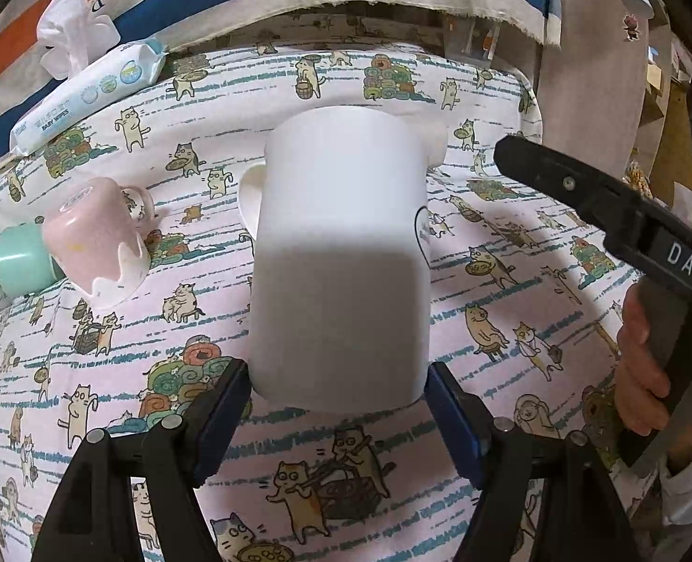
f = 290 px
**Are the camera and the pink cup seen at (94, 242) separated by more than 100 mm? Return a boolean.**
True

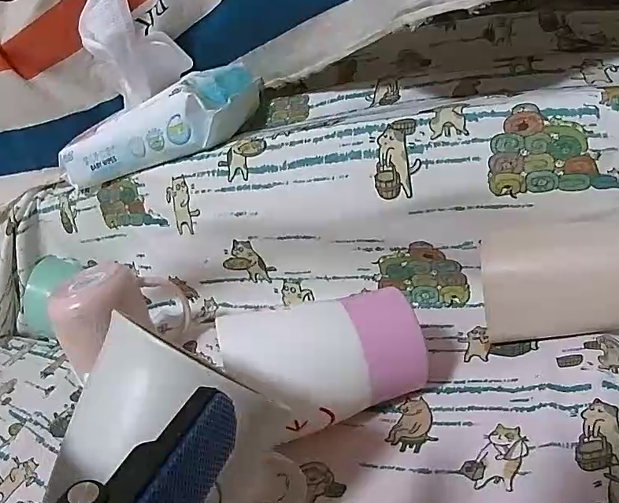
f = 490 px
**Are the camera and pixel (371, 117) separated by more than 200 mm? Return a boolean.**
True

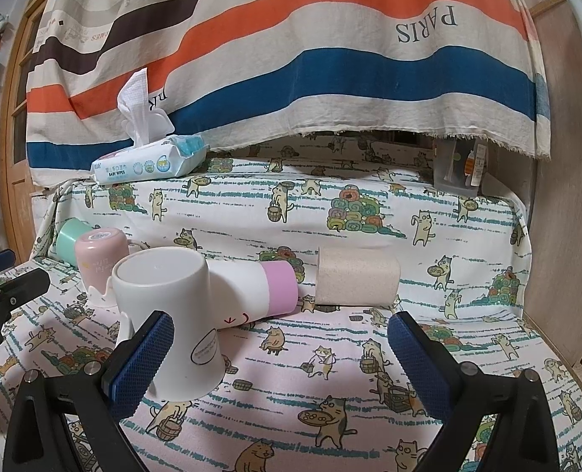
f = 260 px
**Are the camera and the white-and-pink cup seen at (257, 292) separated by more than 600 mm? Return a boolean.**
False

